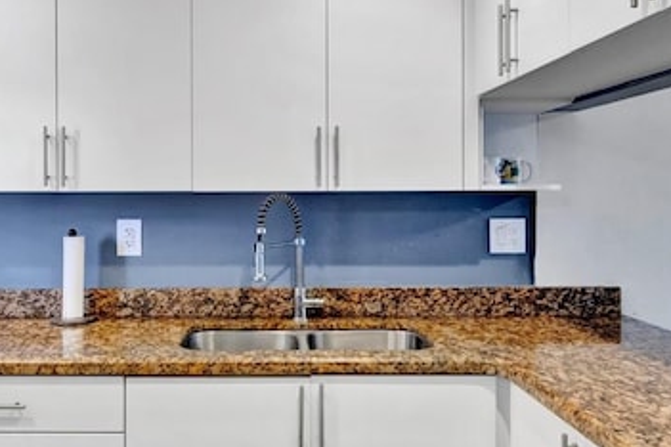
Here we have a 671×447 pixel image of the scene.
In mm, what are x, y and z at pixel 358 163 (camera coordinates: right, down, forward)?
(67, -188, 2186)

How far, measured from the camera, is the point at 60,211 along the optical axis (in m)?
2.34

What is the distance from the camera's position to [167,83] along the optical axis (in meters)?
2.13

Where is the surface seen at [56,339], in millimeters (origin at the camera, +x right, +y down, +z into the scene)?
(-819, 340, 1971)

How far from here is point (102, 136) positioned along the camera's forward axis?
2.11 metres

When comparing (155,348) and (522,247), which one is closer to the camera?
(155,348)

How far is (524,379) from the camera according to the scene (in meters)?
1.60

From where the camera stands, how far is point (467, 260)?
2.47 m

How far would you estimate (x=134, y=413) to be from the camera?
1.74 m

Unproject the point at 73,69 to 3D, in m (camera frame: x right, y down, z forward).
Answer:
(-0.82, -0.48, 2.09)

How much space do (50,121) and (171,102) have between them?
15.0 inches

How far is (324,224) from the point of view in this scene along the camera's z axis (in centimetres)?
242

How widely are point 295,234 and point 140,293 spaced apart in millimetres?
569

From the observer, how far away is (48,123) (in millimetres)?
2090

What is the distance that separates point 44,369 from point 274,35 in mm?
1189

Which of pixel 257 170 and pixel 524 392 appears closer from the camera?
pixel 524 392

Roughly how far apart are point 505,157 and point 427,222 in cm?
34

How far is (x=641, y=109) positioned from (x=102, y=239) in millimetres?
1759

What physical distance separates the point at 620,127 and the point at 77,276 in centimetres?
176

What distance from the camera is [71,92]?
210 centimetres
